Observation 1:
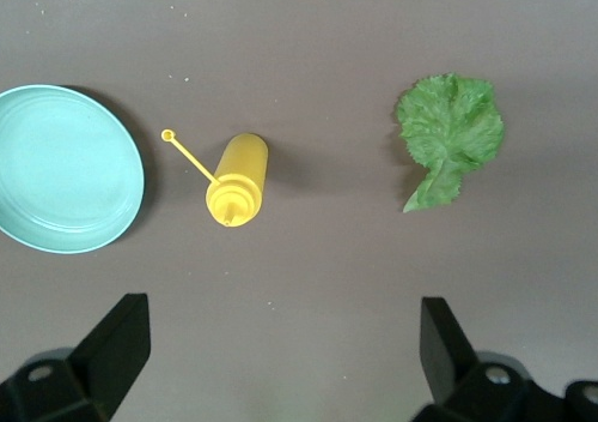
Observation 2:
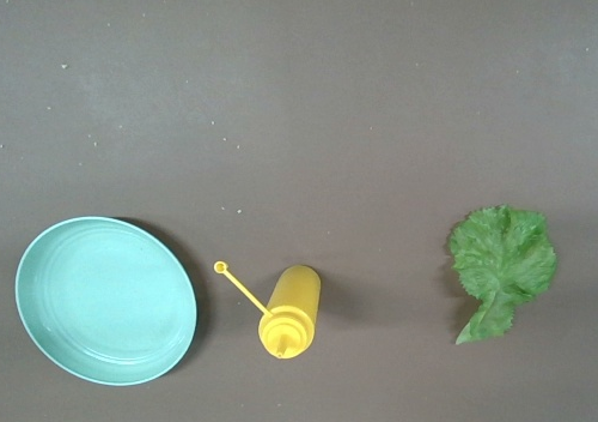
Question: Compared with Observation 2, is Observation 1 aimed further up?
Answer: No

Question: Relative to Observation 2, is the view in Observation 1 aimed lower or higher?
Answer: Lower

